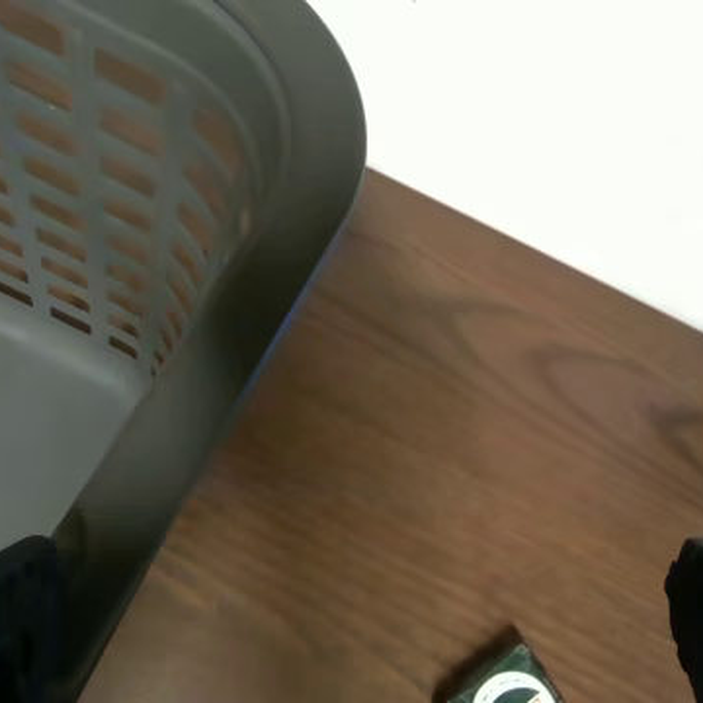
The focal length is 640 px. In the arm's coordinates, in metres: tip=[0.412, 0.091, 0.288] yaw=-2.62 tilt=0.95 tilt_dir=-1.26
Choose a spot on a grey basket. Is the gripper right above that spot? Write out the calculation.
Grey basket: pixel (43, 176)
Spot straight below the gripper: (202, 641)
Offset right in the picture: about -0.093 m
Offset up in the picture: about 0.161 m
Picture right, in the arm's axes = (cos(yaw), sin(yaw)) = (cos(-2.62), sin(-2.62)) = (-0.867, -0.498)
Picture up, in the arm's axes = (-sin(yaw), cos(yaw)) = (0.498, -0.867)
Move = offset right * picture right + offset up * picture up = -0.093 * (-0.867, -0.498) + 0.161 * (0.498, -0.867) = (0.161, -0.093) m
Target = tip + move = (0.412, 0.091) + (0.161, -0.093) = (0.573, -0.002) m
Length of the move = sqrt(0.161^2 + (-0.093)^2) = 0.186 m
Lined up (within 0.02 m)? 0.186 >= 0.02, so no
